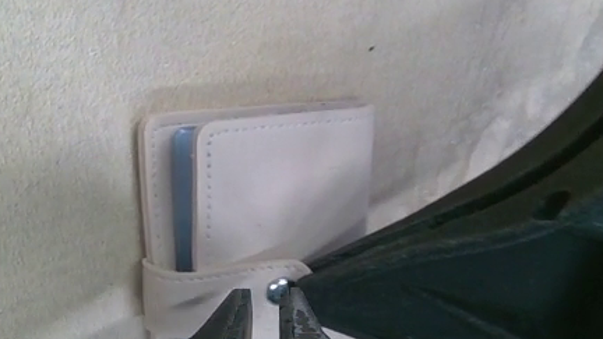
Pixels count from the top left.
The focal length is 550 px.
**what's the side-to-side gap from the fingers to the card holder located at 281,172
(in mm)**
right: 4 mm

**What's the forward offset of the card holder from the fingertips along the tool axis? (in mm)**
approximately 34 mm

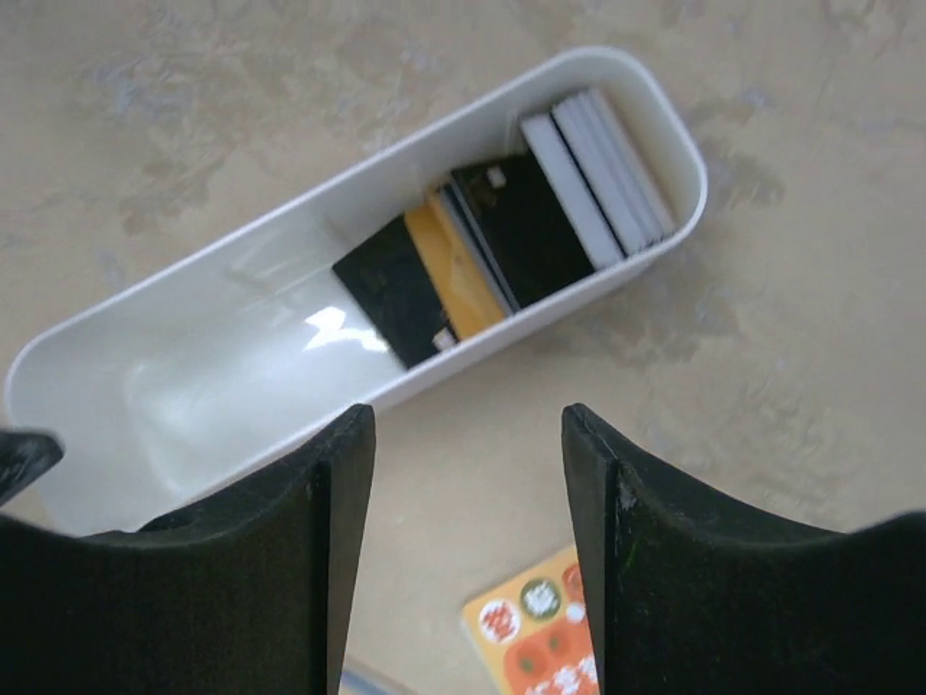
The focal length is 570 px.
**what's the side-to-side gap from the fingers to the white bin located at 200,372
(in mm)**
left: 161 mm

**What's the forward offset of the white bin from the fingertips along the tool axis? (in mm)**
approximately 122 mm

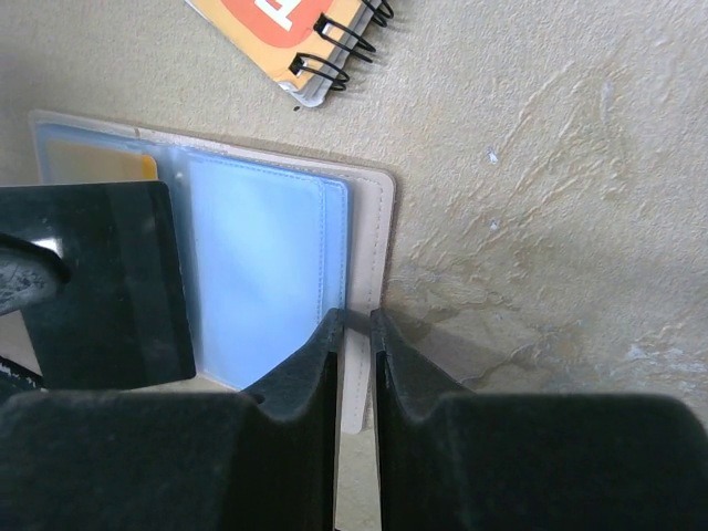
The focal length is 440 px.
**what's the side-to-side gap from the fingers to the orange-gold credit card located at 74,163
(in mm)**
left: 116 mm

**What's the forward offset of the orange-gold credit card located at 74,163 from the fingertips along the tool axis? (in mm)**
approximately 63 mm

